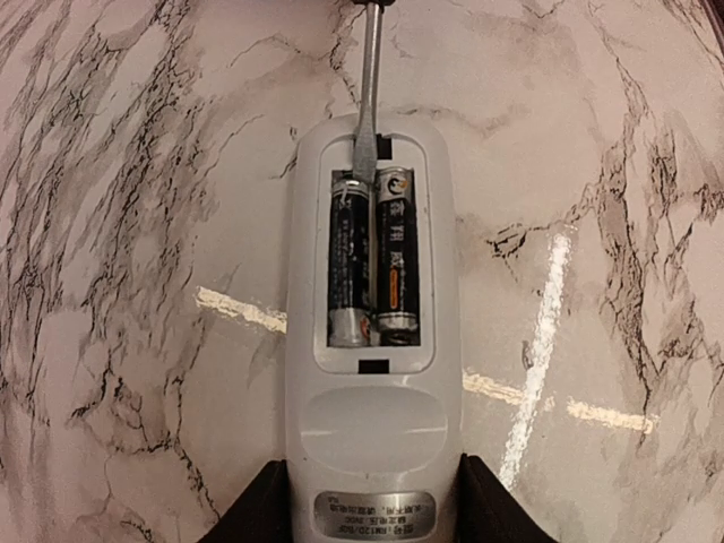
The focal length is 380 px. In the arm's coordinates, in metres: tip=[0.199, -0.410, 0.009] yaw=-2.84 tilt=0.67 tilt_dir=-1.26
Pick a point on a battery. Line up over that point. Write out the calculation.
Battery: pixel (398, 263)
Going straight down, the gripper lands at: (373, 478)
Error right in the image ≈ 0.007 m
Error up in the image ≈ 0.054 m
Image right, in the arm's axes = (cos(yaw), sin(yaw)) = (cos(-2.84), sin(-2.84)) = (-0.955, -0.297)
Image up, in the arm's axes = (-sin(yaw), cos(yaw)) = (0.297, -0.955)
Move = error right · image right + error up · image up = 0.007 · (-0.955, -0.297) + 0.054 · (0.297, -0.955) = (0.009, -0.054) m
Goal = tip + move = (0.199, -0.410) + (0.009, -0.054) = (0.208, -0.464) m
Distance to move = √(0.009² + (-0.054)²) = 0.055 m
Lined up to begin with (within 0.02 m)? 0.055 ≥ 0.02, so no
